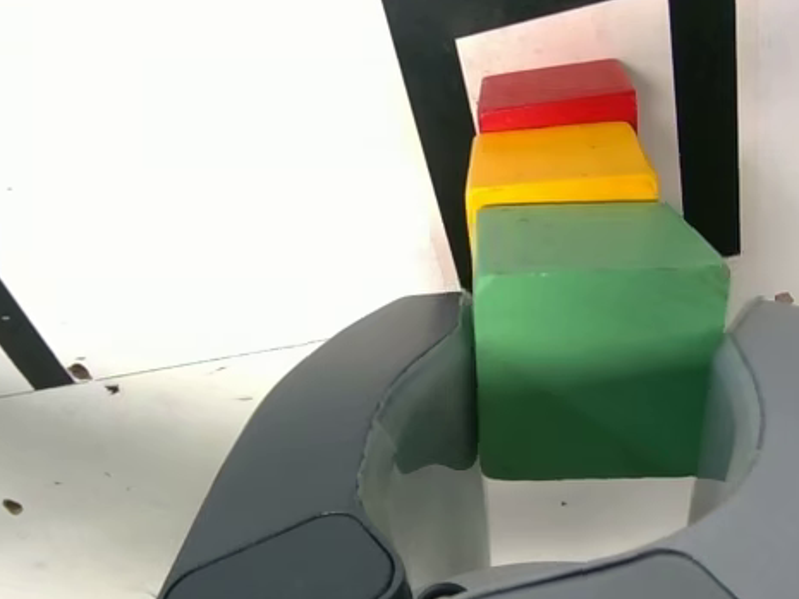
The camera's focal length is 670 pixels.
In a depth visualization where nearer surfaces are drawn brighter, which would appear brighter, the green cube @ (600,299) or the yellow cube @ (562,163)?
the green cube
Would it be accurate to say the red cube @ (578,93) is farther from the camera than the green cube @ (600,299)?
yes
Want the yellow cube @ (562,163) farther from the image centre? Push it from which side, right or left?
left
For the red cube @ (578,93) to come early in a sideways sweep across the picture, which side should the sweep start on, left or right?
right
